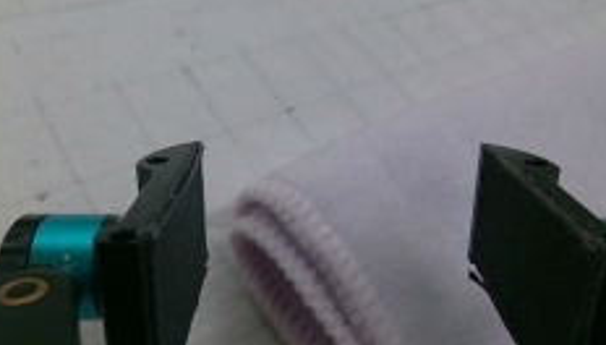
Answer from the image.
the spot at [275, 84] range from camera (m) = 0.161
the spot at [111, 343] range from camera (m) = 0.070
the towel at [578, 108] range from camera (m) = 0.191
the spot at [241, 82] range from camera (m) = 0.158
